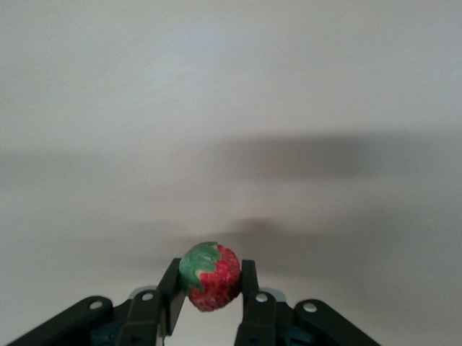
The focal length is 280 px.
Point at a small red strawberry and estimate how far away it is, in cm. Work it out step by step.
Position in the image: (209, 267)
Opposite edges: (193, 248), (229, 302)
Size in pixels = √((229 − 193)² + (302 − 248)²) = 65 px
Real size ≈ 3.1 cm
Distance from the camera = focal length × real size ÷ size in pixels = 280 × 3.1 ÷ 65 = 13.4 cm
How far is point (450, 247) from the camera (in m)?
0.20
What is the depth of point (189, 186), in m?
0.21
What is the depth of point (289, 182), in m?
0.20
